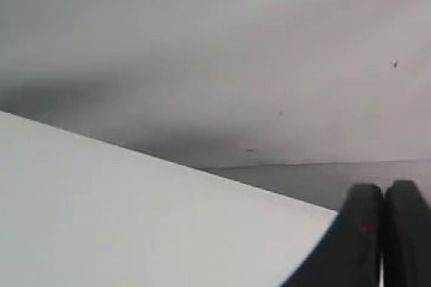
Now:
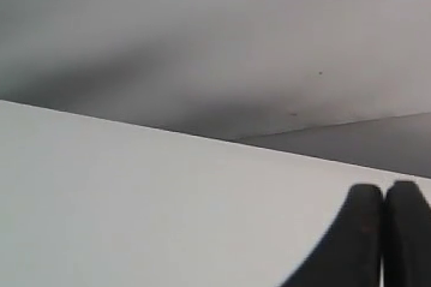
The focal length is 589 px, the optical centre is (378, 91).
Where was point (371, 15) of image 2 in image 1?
[335, 65]
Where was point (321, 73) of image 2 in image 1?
[282, 114]
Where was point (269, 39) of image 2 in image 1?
[239, 75]
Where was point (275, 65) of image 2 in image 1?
[241, 101]
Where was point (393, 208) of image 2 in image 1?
on the gripper
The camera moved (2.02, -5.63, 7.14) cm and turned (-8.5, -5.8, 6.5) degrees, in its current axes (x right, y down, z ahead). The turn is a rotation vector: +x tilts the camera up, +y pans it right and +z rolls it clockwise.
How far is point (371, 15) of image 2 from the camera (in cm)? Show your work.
Same point in image 1: (335, 65)
Lens distortion: small
With the camera's turn undone = (335, 65) rotated by (8.5, 5.8, -6.5) degrees = (387, -22)
Parallax in y = -22 − 15 = -37 px
Pixels from centre = -22 − 91 = -113 px
Depth = (focal length × move down − pixels from centre × move ahead) / parallax = (589 × (-5.63) − (-113) × 7.14) / (-37) = (-3316.07 − (-806.82)) / (-37) = -2509.25 / (-37) = 67.8 cm
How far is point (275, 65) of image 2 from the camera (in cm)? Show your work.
Same point in image 1: (241, 101)
Lens distortion: small
With the camera's turn undone = (241, 101) rotated by (8.5, 5.8, -6.5) degrees = (299, 26)
Parallax in y = 26 − 65 = -39 px
Pixels from centre = 26 − 91 = -65 px
Depth = (focal length × move down − pixels from centre × move ahead) / parallax = (589 × (-5.63) − (-65) × 7.14) / (-39) = (-3316.07 − (-464.1)) / (-39) = -2851.97 / (-39) = 73.1 cm
